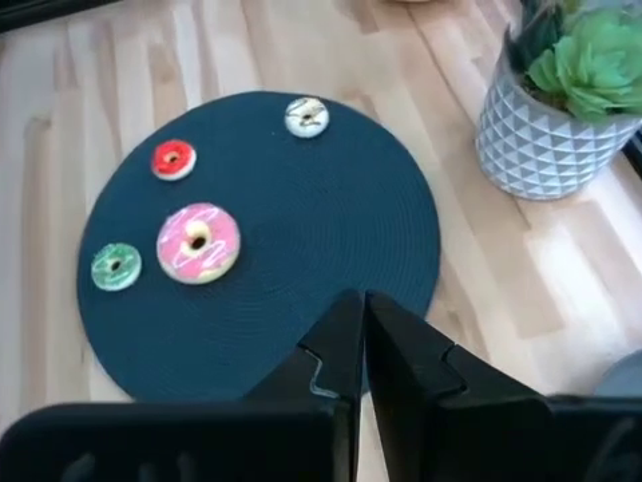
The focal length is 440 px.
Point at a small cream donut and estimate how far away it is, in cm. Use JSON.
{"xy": [308, 115], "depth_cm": 49.1}
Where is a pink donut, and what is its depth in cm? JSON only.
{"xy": [198, 236], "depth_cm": 44.1}
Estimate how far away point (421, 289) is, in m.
0.414
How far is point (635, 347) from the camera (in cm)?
37.7
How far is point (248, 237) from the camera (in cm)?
45.4
